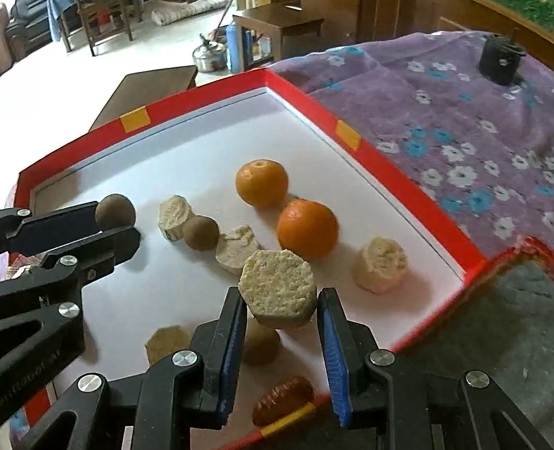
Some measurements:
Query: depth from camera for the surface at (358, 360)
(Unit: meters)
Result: The surface at (358, 360) sits about 0.08 m away.
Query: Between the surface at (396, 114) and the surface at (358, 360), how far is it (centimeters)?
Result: It's about 27 cm.
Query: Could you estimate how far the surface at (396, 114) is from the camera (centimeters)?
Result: Approximately 29 cm.
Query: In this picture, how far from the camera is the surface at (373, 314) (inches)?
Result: 7 in, roughly.
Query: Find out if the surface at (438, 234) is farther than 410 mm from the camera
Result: no
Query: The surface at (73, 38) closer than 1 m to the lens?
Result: no
